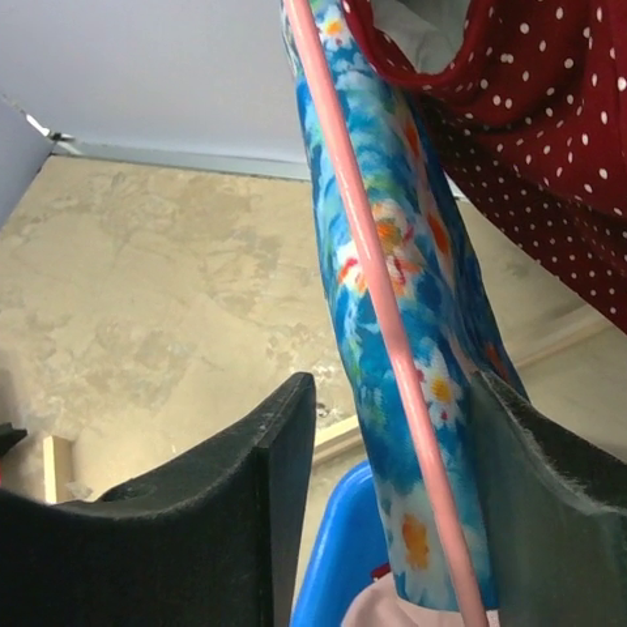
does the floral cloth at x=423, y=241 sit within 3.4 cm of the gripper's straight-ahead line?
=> Yes
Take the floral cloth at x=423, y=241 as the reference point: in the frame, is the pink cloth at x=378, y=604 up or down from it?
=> Down
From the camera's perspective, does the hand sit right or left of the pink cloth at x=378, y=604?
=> Right
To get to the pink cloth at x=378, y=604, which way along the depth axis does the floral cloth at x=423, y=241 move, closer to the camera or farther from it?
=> Farther
